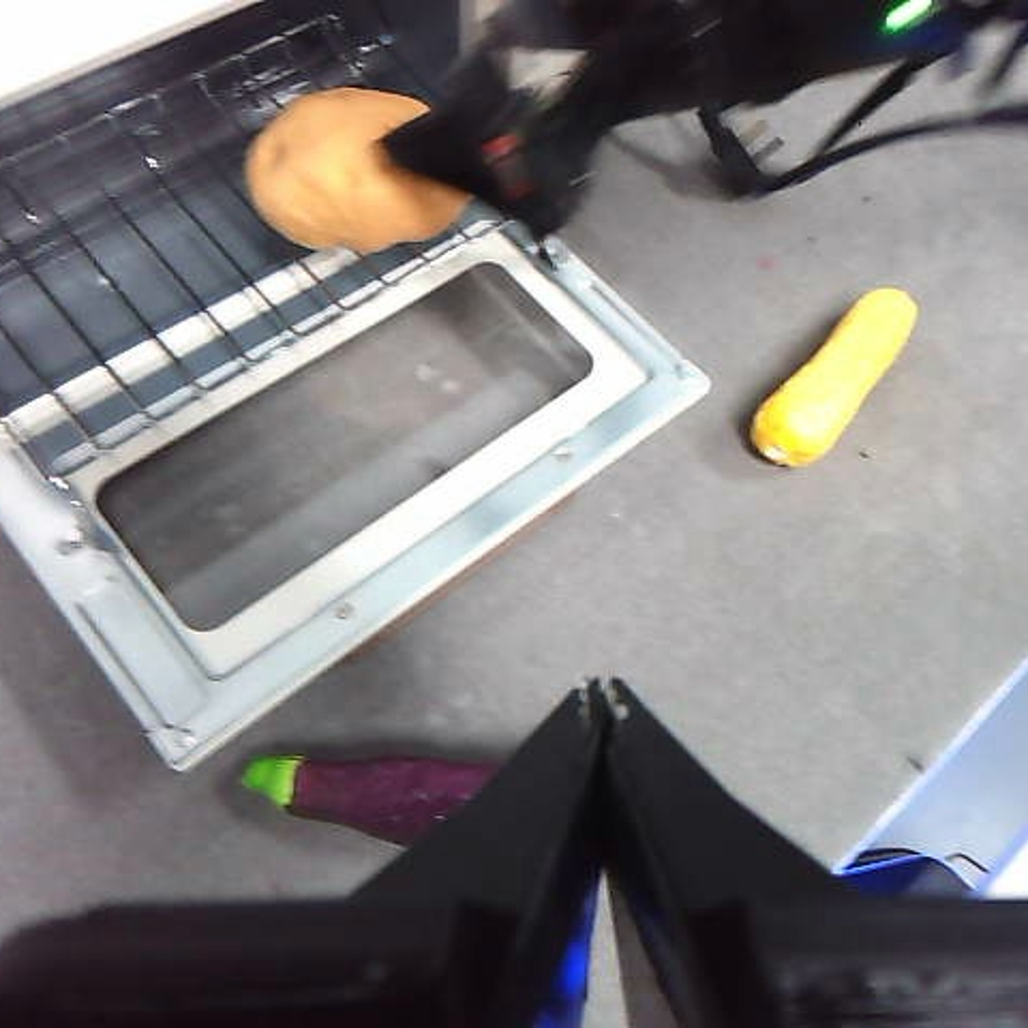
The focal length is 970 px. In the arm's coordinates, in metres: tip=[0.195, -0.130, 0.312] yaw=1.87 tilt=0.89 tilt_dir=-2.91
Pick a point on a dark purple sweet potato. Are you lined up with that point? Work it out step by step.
Dark purple sweet potato: at (388, 791)
Going straight down, the gripper lands at: (546, 977)
Offset right in the picture: about -0.065 m
Offset up in the picture: about 0.062 m
Picture right, in the arm's axes = (cos(yaw), sin(yaw)) = (cos(1.87), sin(1.87)) = (-0.295, 0.956)
Picture up, in the arm's axes = (-sin(yaw), cos(yaw)) = (-0.956, -0.295)
Move = offset right * picture right + offset up * picture up = -0.065 * (-0.295, 0.956) + 0.062 * (-0.956, -0.295) = (-0.040, -0.080) m
Goal = tip + move = (0.195, -0.130) + (-0.040, -0.080) = (0.155, -0.210) m
Distance to move = sqrt((-0.040)^2 + (-0.080)^2) = 0.089 m
Lined up (within 0.02 m)? 0.089 >= 0.02, so no
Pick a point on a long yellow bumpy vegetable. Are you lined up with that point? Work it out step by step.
Long yellow bumpy vegetable: at (832, 380)
Going straight down, the gripper lands at: (546, 977)
Offset right in the picture: about 0.138 m
Offset up in the picture: about 0.274 m
Picture right, in the arm's axes = (cos(yaw), sin(yaw)) = (cos(1.87), sin(1.87)) = (-0.295, 0.956)
Picture up, in the arm's axes = (-sin(yaw), cos(yaw)) = (-0.956, -0.295)
Move = offset right * picture right + offset up * picture up = 0.138 * (-0.295, 0.956) + 0.274 * (-0.956, -0.295) = (-0.303, 0.051) m
Goal = tip + move = (0.195, -0.130) + (-0.303, 0.051) = (-0.108, -0.079) m
Distance to move = sqrt((-0.303)^2 + 0.051^2) = 0.307 m
Lined up (within 0.02 m)? 0.307 >= 0.02, so no
